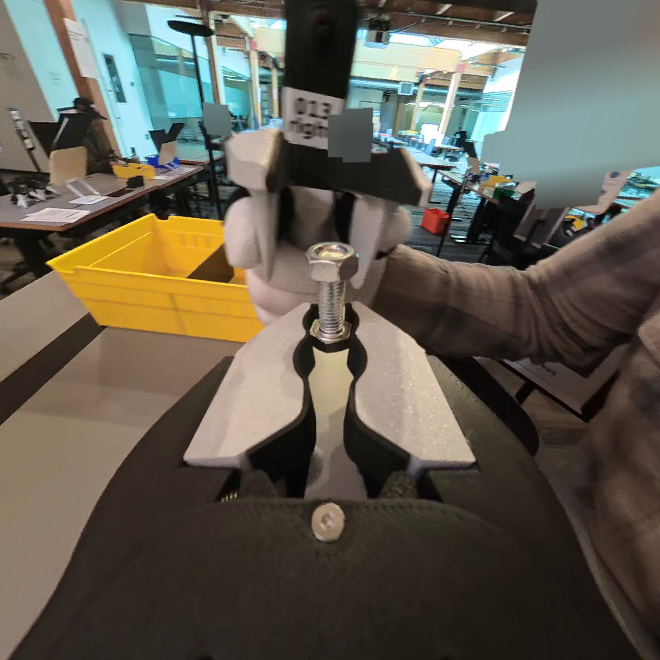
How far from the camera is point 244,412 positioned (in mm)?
74

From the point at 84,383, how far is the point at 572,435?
2.011 metres

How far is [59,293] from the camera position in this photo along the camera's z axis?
460 millimetres

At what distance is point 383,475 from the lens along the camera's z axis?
0.229 feet

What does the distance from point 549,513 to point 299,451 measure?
54 mm

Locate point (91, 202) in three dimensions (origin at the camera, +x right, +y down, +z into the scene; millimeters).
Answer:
(-1747, -930, 2027)

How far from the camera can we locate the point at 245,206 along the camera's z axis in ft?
0.381

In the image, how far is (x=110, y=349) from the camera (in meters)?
0.368

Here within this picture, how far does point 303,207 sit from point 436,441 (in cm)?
14.1

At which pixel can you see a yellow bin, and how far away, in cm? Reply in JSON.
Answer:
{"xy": [153, 278], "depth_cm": 32.9}

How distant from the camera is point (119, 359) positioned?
0.355 metres

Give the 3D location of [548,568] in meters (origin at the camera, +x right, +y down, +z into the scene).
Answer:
(0.037, 0.040, 0.047)

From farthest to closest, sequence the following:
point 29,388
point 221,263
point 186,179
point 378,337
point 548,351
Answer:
1. point 186,179
2. point 221,263
3. point 548,351
4. point 29,388
5. point 378,337

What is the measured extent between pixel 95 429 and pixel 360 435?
33.2 centimetres

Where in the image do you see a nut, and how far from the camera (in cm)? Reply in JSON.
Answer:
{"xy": [330, 332], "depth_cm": 10.7}

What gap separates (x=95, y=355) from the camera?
1.175ft

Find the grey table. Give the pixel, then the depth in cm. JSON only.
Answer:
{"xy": [107, 393], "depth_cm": 31.5}

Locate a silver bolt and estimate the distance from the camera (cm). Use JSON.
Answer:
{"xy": [331, 303], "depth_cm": 10.0}

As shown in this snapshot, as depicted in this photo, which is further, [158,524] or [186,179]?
[186,179]

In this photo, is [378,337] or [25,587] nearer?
[378,337]

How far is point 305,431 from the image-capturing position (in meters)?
0.071
